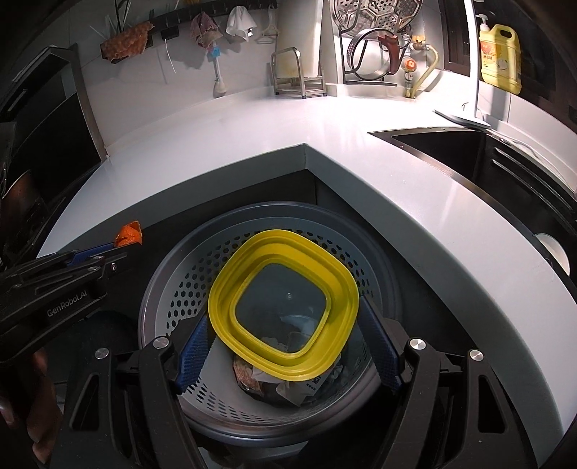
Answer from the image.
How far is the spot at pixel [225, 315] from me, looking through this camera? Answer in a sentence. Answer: From the look of it, the spot at pixel [225, 315] is 10.1 centimetres from the camera.
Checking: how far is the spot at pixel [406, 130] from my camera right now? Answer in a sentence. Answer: From the lens, the spot at pixel [406, 130] is about 27.8 centimetres away.
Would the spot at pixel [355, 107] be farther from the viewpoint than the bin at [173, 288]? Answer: yes
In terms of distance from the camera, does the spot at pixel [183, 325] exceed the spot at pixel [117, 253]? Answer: no
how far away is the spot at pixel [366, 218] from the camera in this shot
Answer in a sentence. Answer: Along the camera's viewing axis, the spot at pixel [366, 218] is 19.3 centimetres out.
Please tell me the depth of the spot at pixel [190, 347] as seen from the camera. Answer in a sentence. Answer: The distance from the camera to the spot at pixel [190, 347] is 7.4 centimetres.
